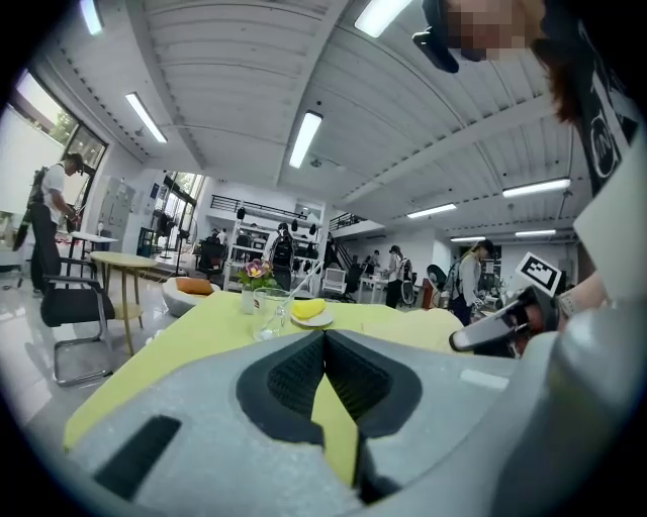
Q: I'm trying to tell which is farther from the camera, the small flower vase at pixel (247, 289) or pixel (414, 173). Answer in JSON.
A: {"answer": "pixel (414, 173)"}
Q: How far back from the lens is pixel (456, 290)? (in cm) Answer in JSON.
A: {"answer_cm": 149.8}
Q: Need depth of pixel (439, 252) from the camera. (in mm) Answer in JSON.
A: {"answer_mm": 4760}
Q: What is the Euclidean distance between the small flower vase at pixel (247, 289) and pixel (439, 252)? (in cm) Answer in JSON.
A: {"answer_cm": 616.2}
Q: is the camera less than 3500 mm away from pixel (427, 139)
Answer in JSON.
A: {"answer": true}
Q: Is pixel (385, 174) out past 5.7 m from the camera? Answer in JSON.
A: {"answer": false}
